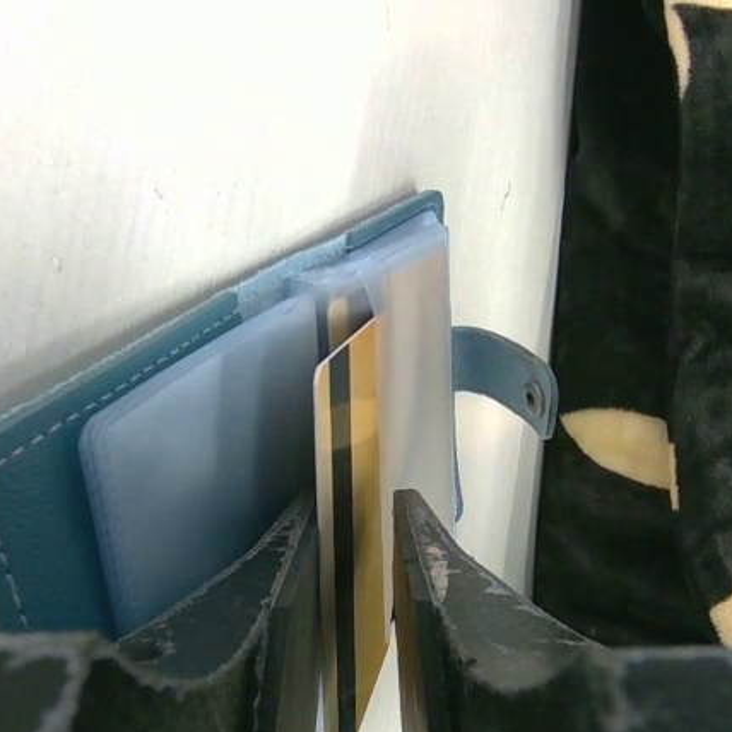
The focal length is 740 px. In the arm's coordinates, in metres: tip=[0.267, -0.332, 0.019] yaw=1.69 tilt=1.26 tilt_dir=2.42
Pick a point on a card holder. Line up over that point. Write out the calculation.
Card holder: pixel (14, 483)
Going straight down, the gripper lands at: (356, 504)
Gap right in the image ≈ -0.075 m
Gap up in the image ≈ 0.024 m
Image right, in the arm's axes = (cos(yaw), sin(yaw)) = (cos(1.69), sin(1.69)) = (-0.119, 0.993)
Image up, in the arm's axes = (-sin(yaw), cos(yaw)) = (-0.993, -0.119)
Move = gap right × image right + gap up × image up = -0.075 × (-0.119, 0.993) + 0.024 × (-0.993, -0.119) = (-0.015, -0.077) m
Target = tip + move = (0.267, -0.332) + (-0.015, -0.077) = (0.252, -0.409) m
Length of the move = √((-0.015)² + (-0.077)²) = 0.078 m
Already lined up (within 0.02 m)? 0.078 ≥ 0.02, so no
